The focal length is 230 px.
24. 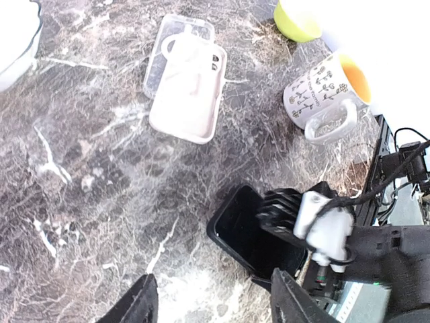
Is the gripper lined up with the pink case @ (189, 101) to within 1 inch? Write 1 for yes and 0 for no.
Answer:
0
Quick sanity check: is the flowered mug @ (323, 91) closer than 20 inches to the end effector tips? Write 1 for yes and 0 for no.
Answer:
1
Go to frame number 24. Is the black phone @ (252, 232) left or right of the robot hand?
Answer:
right
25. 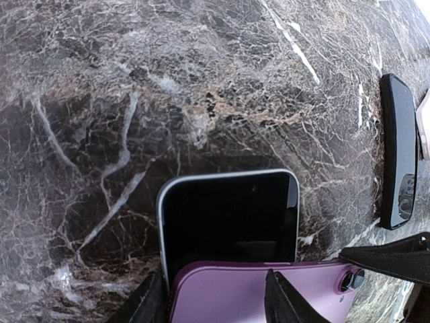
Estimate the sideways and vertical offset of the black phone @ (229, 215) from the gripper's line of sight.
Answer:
0.2 inches right / 1.1 inches up
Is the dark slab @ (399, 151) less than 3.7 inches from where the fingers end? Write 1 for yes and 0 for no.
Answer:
0
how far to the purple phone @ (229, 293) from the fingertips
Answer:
0.3 inches
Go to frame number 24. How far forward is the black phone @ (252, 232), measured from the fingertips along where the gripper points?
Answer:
5.3 inches
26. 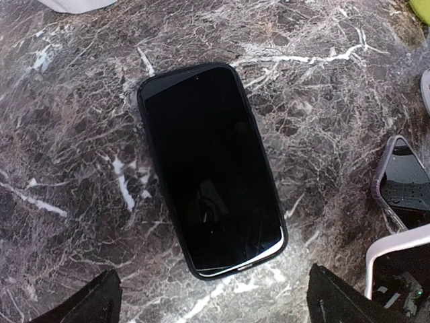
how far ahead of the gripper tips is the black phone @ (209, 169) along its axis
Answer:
3.0 inches
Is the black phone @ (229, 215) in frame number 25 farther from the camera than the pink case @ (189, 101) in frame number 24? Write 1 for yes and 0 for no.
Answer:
0
